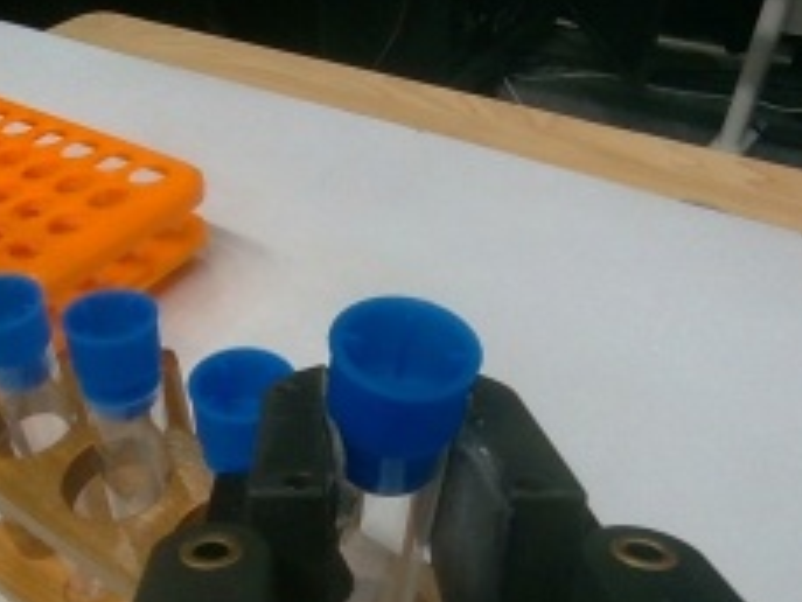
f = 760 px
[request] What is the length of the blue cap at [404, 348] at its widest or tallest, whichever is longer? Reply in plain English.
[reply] At its longest, the blue cap at [404, 348] measures roughly 2 centimeters.
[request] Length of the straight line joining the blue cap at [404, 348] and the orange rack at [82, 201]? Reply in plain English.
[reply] The distance from the blue cap at [404, 348] to the orange rack at [82, 201] is 26 centimeters.
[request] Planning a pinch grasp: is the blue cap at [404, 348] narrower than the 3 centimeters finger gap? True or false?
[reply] true
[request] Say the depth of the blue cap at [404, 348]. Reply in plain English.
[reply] Measured from the camera, the blue cap at [404, 348] is 8 centimeters away.
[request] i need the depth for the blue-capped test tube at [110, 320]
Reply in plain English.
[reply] The blue-capped test tube at [110, 320] lies at roughly 13 centimeters from the camera.
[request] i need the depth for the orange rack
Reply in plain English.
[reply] Measured from the camera, the orange rack is 31 centimeters away.
